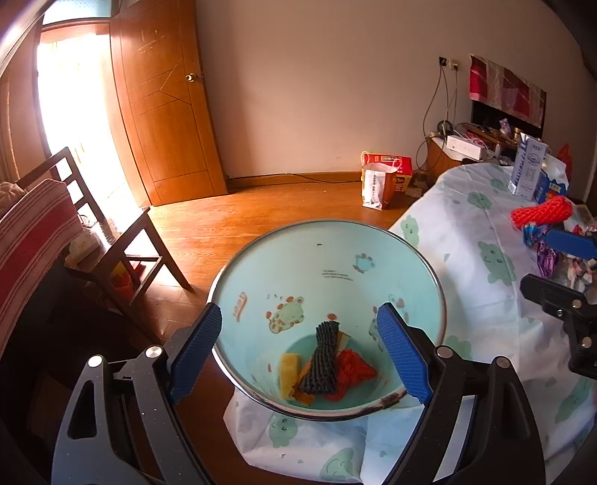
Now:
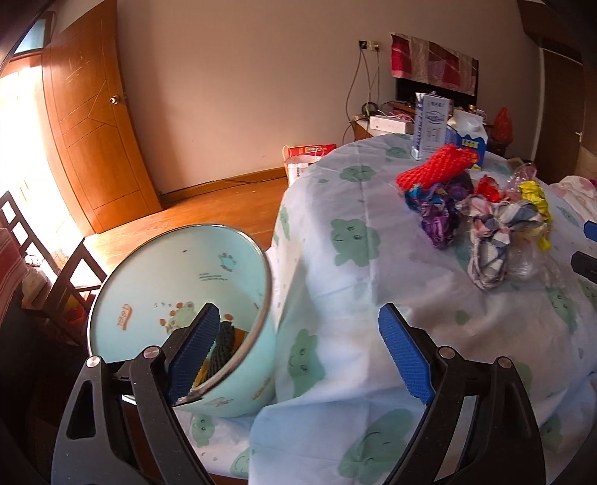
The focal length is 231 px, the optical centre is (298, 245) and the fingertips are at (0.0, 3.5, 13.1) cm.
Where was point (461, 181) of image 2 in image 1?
[559, 225]
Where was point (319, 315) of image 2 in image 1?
[471, 323]
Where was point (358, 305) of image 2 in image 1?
[507, 317]
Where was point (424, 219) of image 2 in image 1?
[539, 254]
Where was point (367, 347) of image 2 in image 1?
[516, 349]
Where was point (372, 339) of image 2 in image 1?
[519, 343]
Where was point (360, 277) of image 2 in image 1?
[508, 294]
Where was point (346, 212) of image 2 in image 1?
[484, 236]
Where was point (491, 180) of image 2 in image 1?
[579, 229]
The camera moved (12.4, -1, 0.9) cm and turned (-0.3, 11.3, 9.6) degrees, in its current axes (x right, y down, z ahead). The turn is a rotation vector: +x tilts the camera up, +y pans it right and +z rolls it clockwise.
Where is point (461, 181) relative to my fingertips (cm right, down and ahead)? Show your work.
Match in image 1: (559, 225)
Lens distortion: too large to triangulate
Depth ≈ 20.7 cm
Right of the camera ≈ 18.5 cm
Down from the camera ≈ -7.3 cm
Offset = (right, down, depth) - fingertips = (18.5, -7.3, 20.7) - (0.0, 3.5, 13.1) = (18.5, -10.8, 7.6) cm
If I closed now, would that point be between the fingertips? no
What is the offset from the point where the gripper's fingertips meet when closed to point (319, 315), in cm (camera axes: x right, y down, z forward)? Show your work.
Match in image 1: (471, 323)
Lens distortion: too large to triangulate
Depth ≈ 19.2 cm
Right of the camera ≈ 1.8 cm
Down from the camera ≈ 6.0 cm
Offset = (right, down, depth) - fingertips = (1.8, 6.0, 19.2) - (0.0, 3.5, 13.1) = (1.8, 2.5, 6.1) cm
If I closed now, would that point be between the fingertips? no
